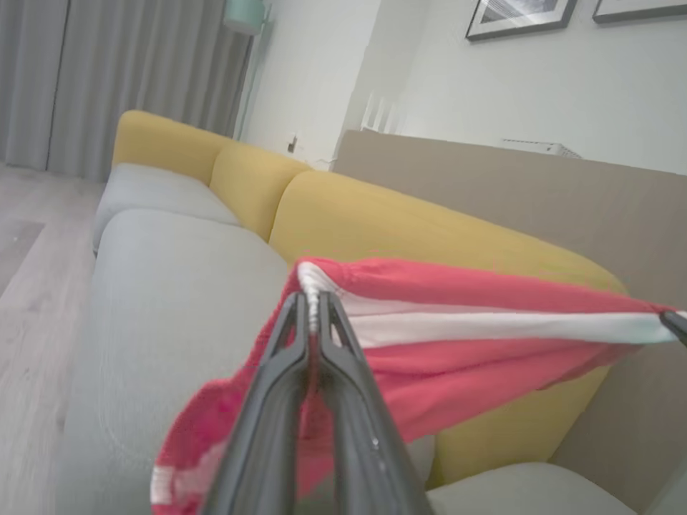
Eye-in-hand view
<question>Tell me the distance from the viewpoint to the point at (635,445). Report lengths in metres.</question>
<answer>It's roughly 0.706 meters from the lens.</answer>
<question>Tell me the distance from the viewpoint to the point at (553,97). Report lengths in metres.</question>
<answer>It's roughly 1.198 meters from the lens.</answer>
<question>Tell me the distance from the viewpoint to the point at (140,259). Report lengths in metres.</question>
<answer>It's roughly 0.798 meters from the lens.</answer>
<question>Tell me the distance from the viewpoint to the point at (326,101). Report lengths in metres.</question>
<answer>It's roughly 1.951 meters from the lens.</answer>
